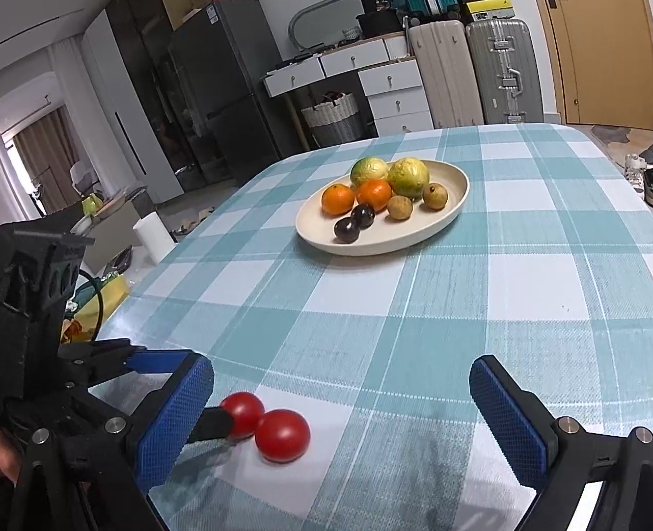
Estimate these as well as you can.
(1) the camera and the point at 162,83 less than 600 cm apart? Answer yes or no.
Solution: Yes.
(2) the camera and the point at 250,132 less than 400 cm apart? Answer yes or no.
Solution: Yes.
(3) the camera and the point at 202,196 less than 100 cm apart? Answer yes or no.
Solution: No.
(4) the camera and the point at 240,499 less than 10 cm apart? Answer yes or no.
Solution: No.
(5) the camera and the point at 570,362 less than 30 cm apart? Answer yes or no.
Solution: Yes.
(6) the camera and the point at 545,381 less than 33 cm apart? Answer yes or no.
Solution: Yes.
